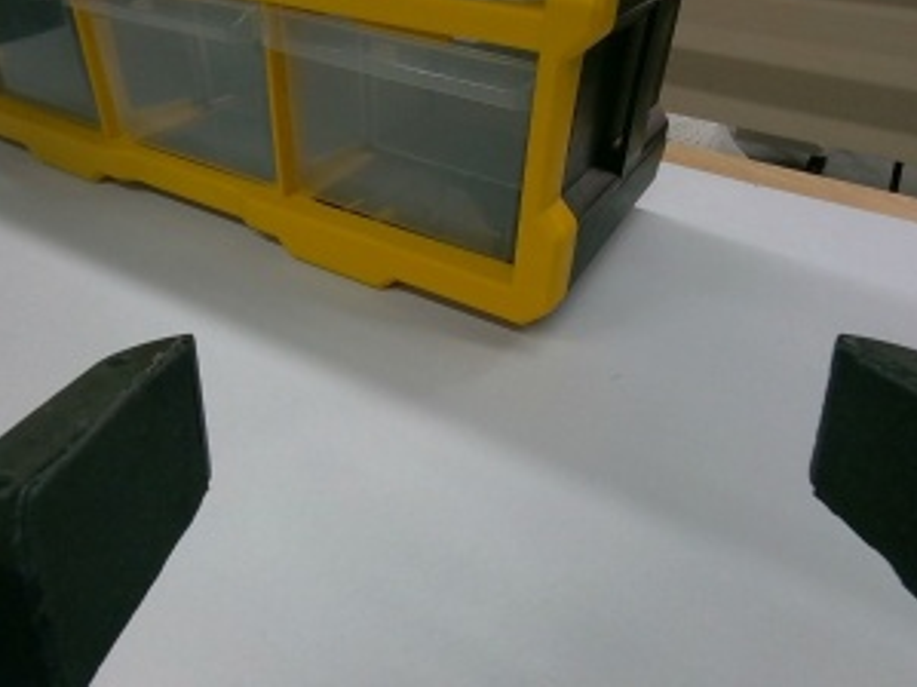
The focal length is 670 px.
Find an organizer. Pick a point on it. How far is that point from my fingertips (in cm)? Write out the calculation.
Where the fingertips would meet: at (502, 357), depth ≈ 11.2 cm
Organizer: at (391, 99), depth ≈ 25.7 cm
Forward = object depth - fingertip depth = 25.7 - 11.2 = 14.5 cm
Right of the fingertips ≈ -3.1 cm
Down from the fingertips ≈ -9.1 cm
Total distance = √(forward² + right² + down²) = √(14.5² + (-3.1)² + (-9.1)²) = 17.4 cm
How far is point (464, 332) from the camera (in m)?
0.268
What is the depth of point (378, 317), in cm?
27.4
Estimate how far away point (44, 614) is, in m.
0.059
